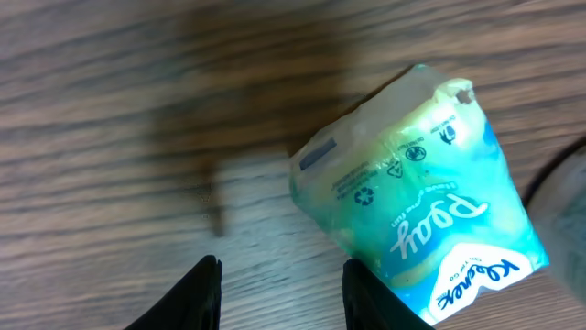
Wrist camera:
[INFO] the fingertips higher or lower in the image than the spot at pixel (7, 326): higher
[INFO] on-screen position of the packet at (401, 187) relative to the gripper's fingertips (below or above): above
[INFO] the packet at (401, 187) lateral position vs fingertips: right by 3.0 centimetres
